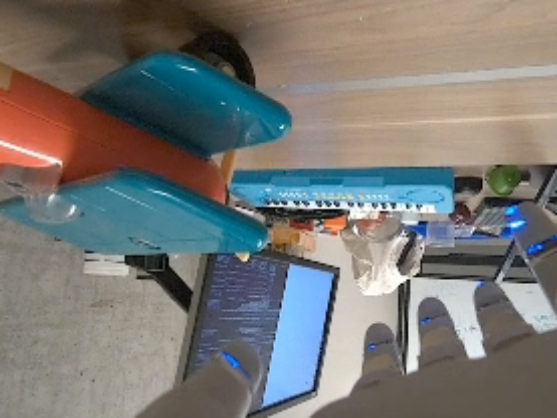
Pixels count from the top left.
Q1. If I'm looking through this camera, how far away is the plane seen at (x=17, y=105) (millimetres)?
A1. 289 millimetres.

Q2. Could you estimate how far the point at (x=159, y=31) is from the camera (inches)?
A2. 14.5 inches.

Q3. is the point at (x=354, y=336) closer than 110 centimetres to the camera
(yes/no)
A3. No.

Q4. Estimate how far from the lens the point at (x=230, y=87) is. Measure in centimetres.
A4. 27.7 centimetres.

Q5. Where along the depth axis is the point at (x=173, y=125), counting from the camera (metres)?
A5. 0.330 metres.

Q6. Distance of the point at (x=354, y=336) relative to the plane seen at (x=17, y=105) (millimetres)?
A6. 2149 millimetres.

